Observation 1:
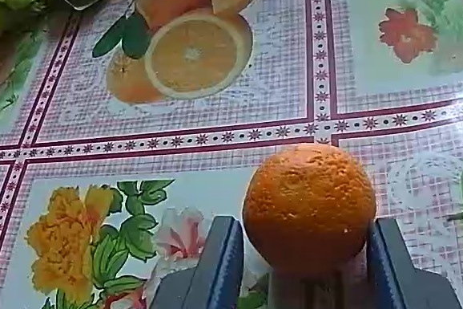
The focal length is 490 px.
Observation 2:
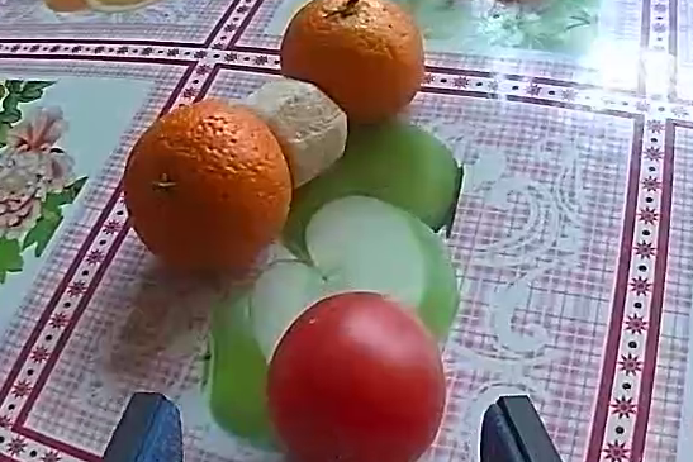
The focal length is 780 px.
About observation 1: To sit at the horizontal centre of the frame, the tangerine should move left.
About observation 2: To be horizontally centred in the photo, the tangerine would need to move right.
